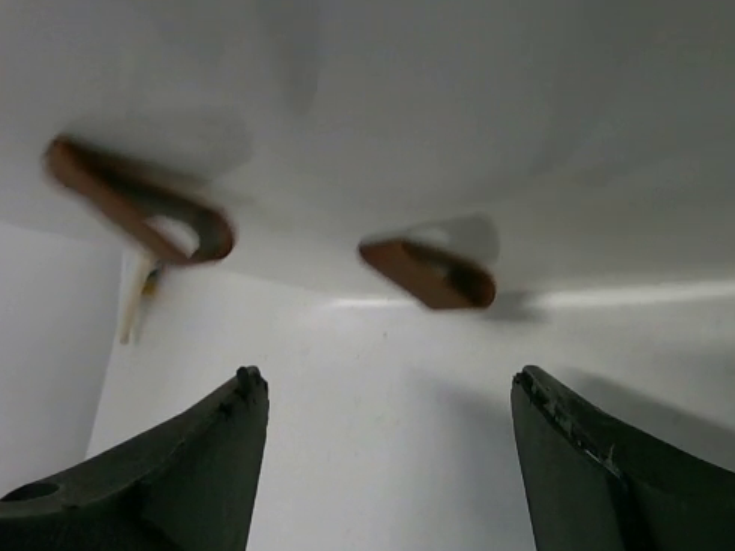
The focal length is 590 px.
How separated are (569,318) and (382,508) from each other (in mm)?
106

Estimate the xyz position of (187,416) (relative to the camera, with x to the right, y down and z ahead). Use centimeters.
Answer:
(-3.3, 2.6, 10.9)

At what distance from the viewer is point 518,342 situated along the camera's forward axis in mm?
187

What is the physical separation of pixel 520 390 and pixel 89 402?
0.732 meters

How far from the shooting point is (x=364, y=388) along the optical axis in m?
0.251

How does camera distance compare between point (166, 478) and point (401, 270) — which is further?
point (401, 270)

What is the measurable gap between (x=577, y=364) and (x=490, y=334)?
1.44 inches

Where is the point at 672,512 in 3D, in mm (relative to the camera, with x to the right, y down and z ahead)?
(33, 26, 62)

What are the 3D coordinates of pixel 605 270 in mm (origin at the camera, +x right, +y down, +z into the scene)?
(62, -1, 151)

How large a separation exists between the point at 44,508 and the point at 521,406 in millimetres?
101

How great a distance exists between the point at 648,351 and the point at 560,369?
2.8 cm

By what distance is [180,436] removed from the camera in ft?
0.322

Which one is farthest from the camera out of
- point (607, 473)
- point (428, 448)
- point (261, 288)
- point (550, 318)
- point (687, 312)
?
point (261, 288)

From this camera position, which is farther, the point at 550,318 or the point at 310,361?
the point at 310,361

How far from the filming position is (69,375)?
73.2cm

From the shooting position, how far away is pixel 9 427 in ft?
2.316

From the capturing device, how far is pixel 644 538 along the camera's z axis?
69 mm

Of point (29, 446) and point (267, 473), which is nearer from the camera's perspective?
point (267, 473)

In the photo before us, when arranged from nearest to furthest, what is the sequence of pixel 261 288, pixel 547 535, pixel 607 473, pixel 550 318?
pixel 607 473 < pixel 547 535 < pixel 550 318 < pixel 261 288

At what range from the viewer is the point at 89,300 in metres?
0.735

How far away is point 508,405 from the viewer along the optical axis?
0.606 feet

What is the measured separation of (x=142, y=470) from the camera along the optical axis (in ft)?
0.274

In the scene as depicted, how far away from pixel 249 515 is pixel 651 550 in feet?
0.281
